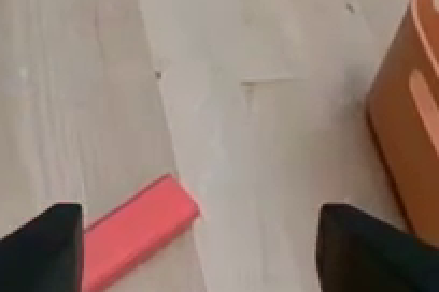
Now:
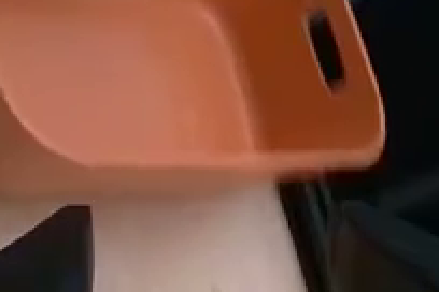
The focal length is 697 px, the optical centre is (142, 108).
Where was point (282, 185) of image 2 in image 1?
out of view
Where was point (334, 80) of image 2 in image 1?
out of view
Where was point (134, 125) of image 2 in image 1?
out of view
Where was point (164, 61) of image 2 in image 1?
out of view
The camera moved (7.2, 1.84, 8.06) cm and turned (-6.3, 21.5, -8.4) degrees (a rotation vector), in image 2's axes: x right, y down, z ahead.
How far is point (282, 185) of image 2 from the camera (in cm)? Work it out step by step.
Match in image 1: out of view, so can't triangulate
Depth ≈ 39.5 cm
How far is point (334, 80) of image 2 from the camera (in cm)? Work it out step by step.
Match in image 1: out of view, so can't triangulate
Depth ≈ 37.0 cm
